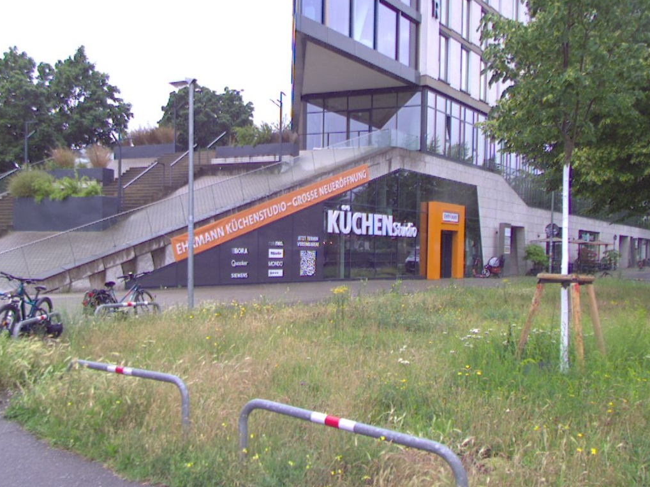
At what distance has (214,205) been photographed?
23527mm

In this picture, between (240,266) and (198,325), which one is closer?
(198,325)

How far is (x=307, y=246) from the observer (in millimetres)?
26382

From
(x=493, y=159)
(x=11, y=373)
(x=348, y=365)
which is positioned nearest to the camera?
(x=11, y=373)

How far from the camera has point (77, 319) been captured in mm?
8547

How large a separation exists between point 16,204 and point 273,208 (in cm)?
976

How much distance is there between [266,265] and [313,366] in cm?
1778

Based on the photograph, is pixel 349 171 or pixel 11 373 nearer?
pixel 11 373

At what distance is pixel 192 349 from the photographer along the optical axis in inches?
277

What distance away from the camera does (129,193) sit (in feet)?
82.6

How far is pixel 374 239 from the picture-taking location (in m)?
30.2

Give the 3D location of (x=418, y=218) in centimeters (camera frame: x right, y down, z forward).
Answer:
(471, -123, 3378)

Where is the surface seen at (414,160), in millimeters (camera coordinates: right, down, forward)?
(4466, -4008, 33329)

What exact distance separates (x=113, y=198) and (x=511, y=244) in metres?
28.9

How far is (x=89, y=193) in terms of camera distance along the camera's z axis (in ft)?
71.0

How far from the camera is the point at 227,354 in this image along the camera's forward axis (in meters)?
6.63

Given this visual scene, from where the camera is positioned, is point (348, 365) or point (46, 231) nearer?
point (348, 365)

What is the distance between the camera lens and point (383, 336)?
359 inches

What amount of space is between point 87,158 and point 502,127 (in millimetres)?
25024

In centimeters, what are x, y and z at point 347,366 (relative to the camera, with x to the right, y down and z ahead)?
(22, 124, 671)

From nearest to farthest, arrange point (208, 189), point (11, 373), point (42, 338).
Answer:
1. point (11, 373)
2. point (42, 338)
3. point (208, 189)

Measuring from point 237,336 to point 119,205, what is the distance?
17289mm

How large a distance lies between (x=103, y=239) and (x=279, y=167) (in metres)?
10.2
